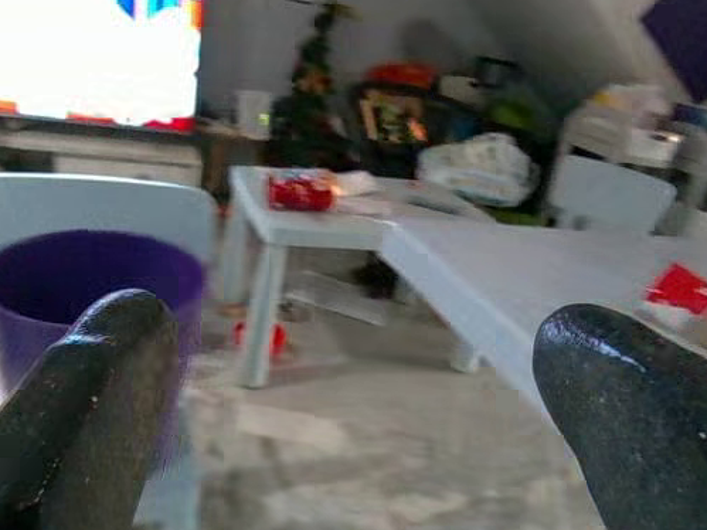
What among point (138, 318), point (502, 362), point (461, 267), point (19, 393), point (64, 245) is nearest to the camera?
point (19, 393)

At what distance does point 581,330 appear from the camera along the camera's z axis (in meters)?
0.094

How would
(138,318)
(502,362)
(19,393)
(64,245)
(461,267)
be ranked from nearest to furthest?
(19,393) → (138,318) → (502,362) → (461,267) → (64,245)

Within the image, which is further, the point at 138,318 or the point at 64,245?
the point at 64,245

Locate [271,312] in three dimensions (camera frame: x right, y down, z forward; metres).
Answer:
(-0.202, 0.114, 1.388)

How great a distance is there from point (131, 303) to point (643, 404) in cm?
7.7

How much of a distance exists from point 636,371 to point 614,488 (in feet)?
0.055

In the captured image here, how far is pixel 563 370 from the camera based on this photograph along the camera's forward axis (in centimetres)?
9.6

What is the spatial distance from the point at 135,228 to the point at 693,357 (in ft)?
3.029

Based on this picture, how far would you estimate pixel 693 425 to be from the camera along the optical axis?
0.228ft

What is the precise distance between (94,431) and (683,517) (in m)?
0.070

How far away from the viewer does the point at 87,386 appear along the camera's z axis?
6.7 centimetres

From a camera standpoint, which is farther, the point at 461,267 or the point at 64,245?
the point at 64,245

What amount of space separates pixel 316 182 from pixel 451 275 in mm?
939

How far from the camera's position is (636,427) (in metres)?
0.077

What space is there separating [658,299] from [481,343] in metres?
0.167

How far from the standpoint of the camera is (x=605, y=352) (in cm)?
8.7

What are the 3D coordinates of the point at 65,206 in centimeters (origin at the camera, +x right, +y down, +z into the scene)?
(-45.0, -9.3, 86.9)

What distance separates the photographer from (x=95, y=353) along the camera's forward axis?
0.072 meters

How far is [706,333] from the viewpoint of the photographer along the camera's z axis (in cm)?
48.0

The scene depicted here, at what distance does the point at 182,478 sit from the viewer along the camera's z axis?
2.686 feet

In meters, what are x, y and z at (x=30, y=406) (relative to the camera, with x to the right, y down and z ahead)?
(-0.037, 0.016, 0.063)

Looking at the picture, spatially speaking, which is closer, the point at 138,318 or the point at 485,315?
the point at 138,318
